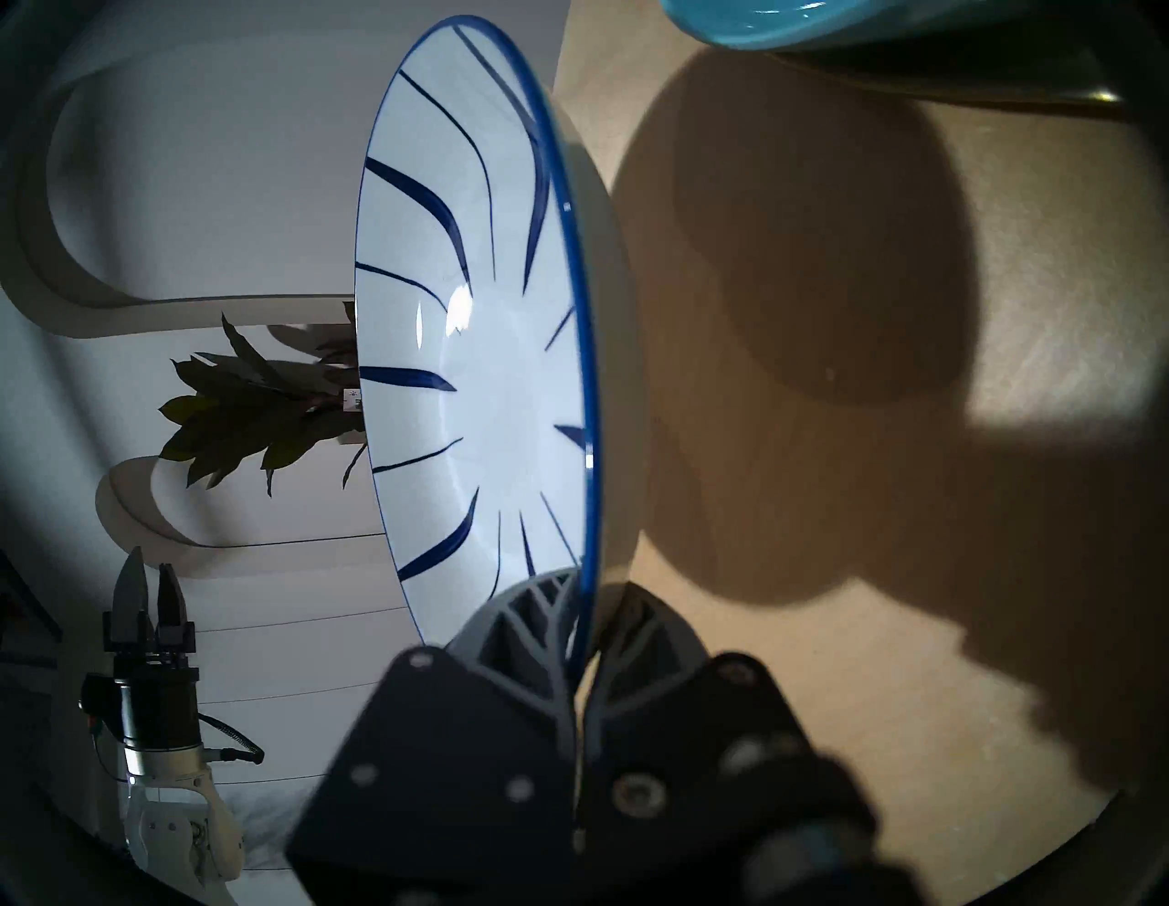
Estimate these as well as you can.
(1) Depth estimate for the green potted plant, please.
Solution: 114.3 cm
